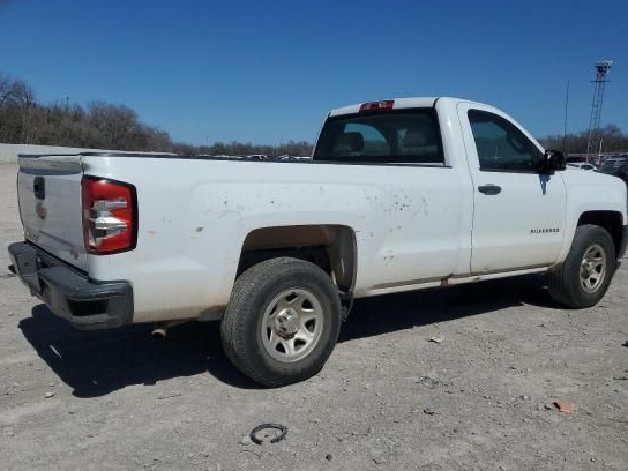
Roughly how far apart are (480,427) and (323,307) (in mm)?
1286

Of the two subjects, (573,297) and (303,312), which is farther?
(573,297)

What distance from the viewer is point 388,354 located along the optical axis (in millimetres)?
4709

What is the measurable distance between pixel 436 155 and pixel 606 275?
8.81 ft

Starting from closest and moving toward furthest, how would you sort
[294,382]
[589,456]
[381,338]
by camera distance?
[589,456], [294,382], [381,338]

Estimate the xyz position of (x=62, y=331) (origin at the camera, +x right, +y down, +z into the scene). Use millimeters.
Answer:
(-2237, 859, 5077)

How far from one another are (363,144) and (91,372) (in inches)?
127

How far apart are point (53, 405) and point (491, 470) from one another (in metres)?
2.65

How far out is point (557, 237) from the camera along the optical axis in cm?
569

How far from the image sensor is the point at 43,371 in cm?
419

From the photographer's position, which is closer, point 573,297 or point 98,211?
point 98,211

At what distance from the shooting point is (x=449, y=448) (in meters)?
3.21

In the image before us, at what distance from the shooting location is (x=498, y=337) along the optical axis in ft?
17.1

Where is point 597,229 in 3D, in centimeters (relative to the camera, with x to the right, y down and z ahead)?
(293, -6, 613)

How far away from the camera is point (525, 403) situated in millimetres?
3809

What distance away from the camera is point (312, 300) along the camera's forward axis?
406cm

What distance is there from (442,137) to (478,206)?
647 millimetres

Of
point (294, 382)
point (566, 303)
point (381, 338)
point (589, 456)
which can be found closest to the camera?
point (589, 456)

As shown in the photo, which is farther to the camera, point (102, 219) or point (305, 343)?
point (305, 343)

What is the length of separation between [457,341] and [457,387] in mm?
1068

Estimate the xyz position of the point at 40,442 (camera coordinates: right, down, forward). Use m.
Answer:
(-1.52, 1.16, 3.16)

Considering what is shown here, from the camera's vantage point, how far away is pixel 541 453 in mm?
3169

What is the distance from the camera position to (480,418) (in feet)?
11.7
